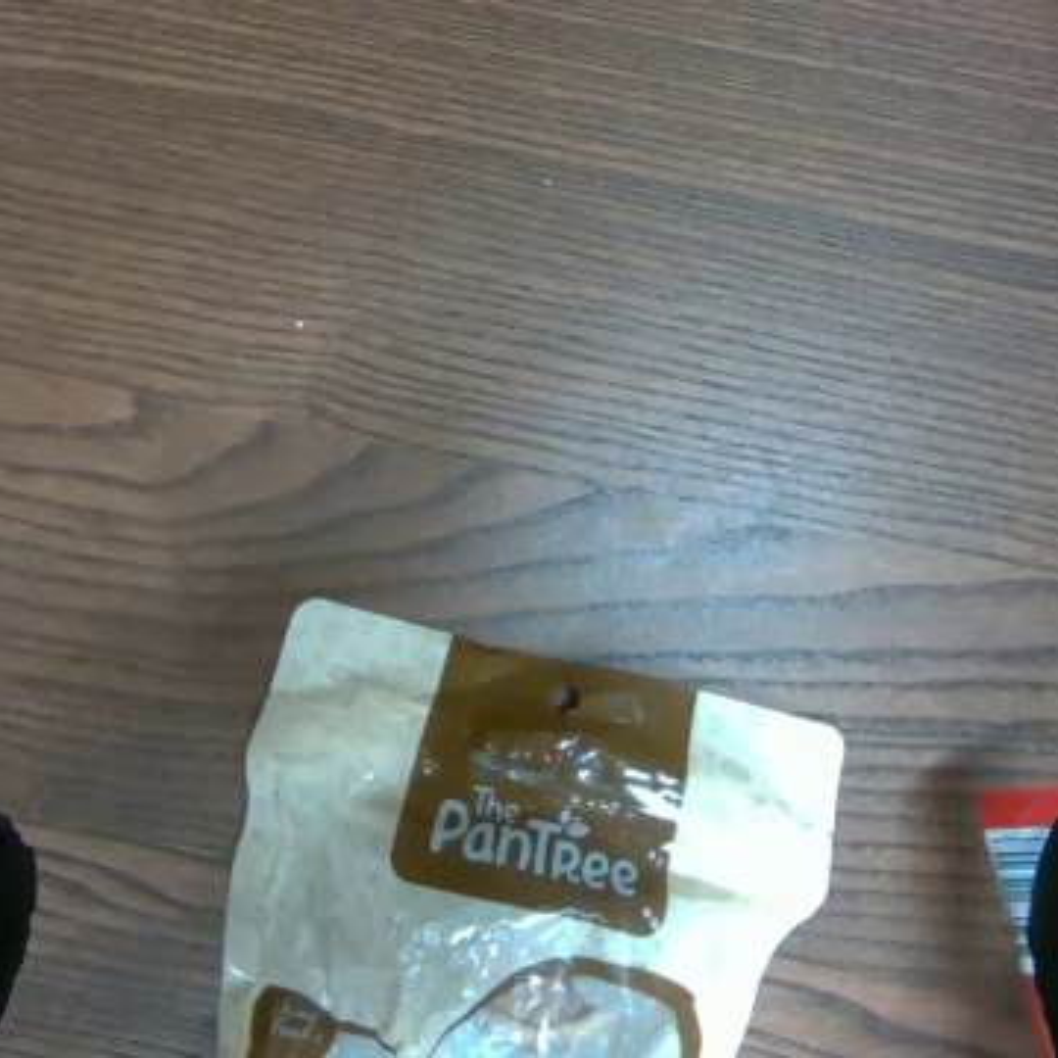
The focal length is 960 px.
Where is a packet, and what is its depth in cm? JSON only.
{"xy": [536, 841], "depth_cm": 23.9}
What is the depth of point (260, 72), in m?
0.272
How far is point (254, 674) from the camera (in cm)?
26.3
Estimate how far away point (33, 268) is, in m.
0.267
